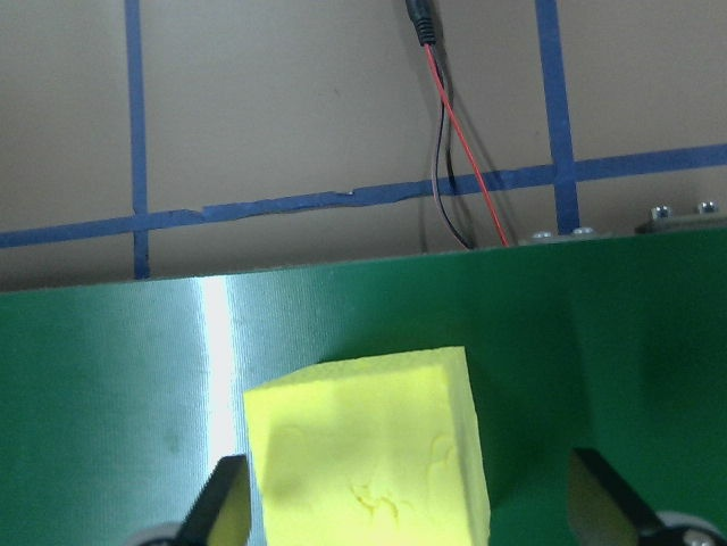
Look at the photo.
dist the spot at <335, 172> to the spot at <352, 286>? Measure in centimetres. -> 10.2cm
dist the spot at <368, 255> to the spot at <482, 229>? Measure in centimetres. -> 6.0cm
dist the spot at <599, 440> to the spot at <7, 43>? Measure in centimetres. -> 41.2cm
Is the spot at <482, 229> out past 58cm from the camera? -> no
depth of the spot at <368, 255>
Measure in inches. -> 10.9in
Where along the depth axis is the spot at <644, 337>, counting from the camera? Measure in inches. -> 7.0in
